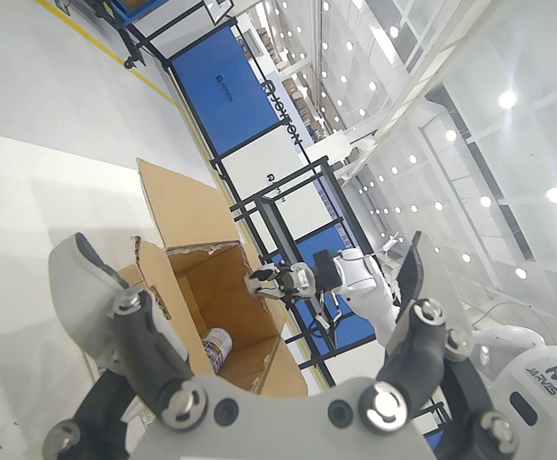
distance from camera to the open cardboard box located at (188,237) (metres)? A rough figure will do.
Around 0.38 m.
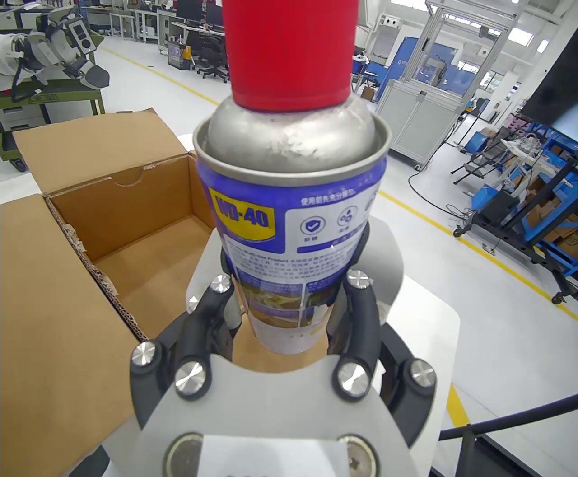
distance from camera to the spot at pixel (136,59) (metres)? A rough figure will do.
Around 3.73 m.
